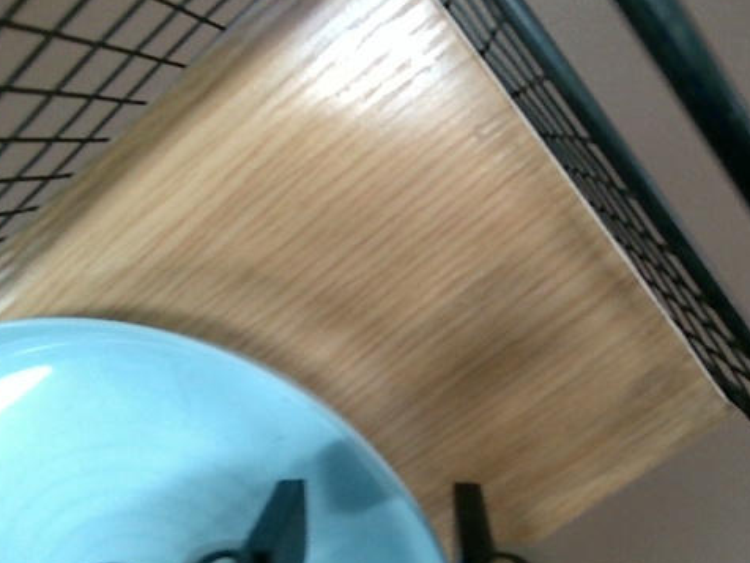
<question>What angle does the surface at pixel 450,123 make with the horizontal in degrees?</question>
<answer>0</answer>
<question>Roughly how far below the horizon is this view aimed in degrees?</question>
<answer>74</answer>
